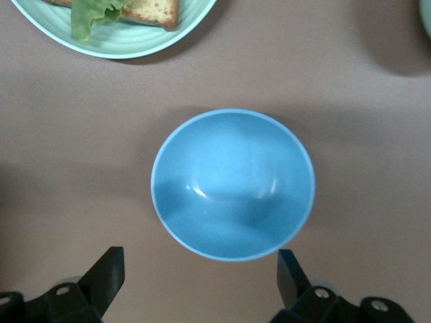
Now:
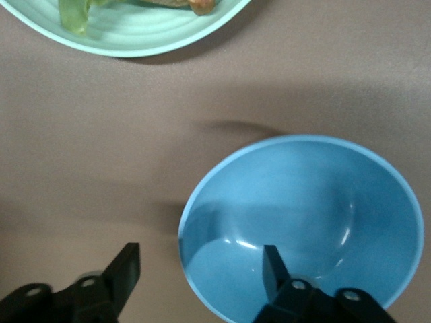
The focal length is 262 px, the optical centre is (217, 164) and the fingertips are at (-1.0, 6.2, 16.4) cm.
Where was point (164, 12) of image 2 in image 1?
[144, 28]
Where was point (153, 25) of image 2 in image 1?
[136, 37]
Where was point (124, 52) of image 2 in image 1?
[115, 55]
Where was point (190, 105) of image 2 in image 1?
[162, 95]
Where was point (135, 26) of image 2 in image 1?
[123, 37]
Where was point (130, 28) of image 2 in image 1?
[119, 39]
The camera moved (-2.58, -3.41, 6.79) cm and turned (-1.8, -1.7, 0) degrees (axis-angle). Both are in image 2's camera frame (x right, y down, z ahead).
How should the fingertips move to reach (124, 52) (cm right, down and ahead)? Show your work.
Match in image 1: (115, 55)
Lens distortion: small
Corrected for the turn = (115, 55) rotated by (1.8, 1.7, 0) degrees = (123, 46)
Parallax in y = 46 - 52 = -6 px, too small to triangulate
Depth: about 14.6 cm
Right of the camera = (x - centre x) * depth / focal length = (124 - 217) * 14.6 / 262 = -5.2 cm
Down from the camera = (y - centre y) * depth / focal length = (52 - 164) * 14.6 / 262 = -6.2 cm
From the fingertips = (right, down, depth) - fingertips = (-5.2, -6.2, 14.6) - (-1.0, 6.2, 16.4) = (-4.2, -12.4, -1.8) cm
If I closed now, would that point be between the fingertips? no
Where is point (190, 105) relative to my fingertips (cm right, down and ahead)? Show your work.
Match in image 1: (162, 95)
Lens distortion: small
Corrected for the turn = (162, 95) rotated by (1.8, 1.7, 0) degrees = (170, 87)
Parallax in x = 170 - 190 = -20 px
Pixels from centre = 170 - 217 = -47 px
Depth = (focal length * move right - pixels from centre * move ahead) / parallax = (262 * (-2.58) - (-47) * 6.79) / (-20) = (-675.96 - (-319.13)) / (-20) = -356.83 / (-20) = 17.8 cm
Right of the camera = (x - centre x) * depth / focal length = (190 - 217) * 17.8 / 262 = -1.8 cm
Down from the camera = (y - centre y) * depth / focal length = (105 - 164) * 17.8 / 262 = -4.0 cm
From the fingertips = (right, down, depth) - fingertips = (-1.8, -4.0, 17.8) - (-1.0, 6.2, 16.4) = (-0.8, -10.2, 1.4) cm
If I closed now, would that point be between the fingertips? no
